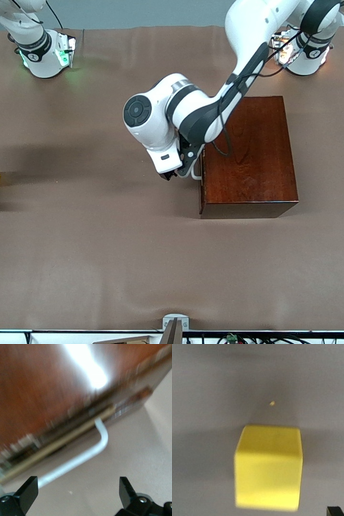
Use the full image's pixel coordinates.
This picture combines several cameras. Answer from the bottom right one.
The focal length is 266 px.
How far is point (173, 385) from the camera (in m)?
0.221
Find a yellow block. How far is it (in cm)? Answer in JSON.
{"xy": [268, 468], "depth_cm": 18.1}
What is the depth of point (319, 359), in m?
0.203
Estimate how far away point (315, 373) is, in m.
0.208
